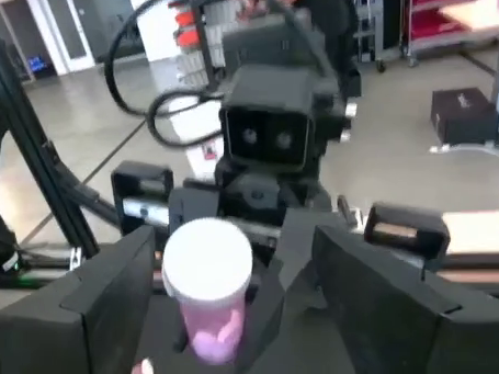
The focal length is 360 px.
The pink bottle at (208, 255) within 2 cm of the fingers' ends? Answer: yep
